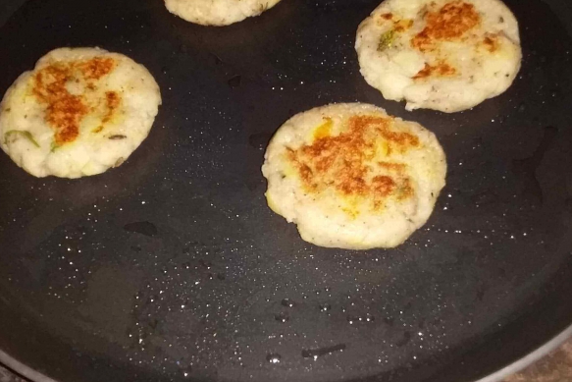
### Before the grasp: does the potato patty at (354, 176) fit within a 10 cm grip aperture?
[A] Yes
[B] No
[A]

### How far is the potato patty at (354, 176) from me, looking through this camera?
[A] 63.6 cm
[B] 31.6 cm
[B]

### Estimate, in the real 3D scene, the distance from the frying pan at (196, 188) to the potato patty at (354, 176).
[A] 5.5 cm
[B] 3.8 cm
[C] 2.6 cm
[A]

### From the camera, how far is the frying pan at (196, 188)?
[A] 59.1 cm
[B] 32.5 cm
[B]

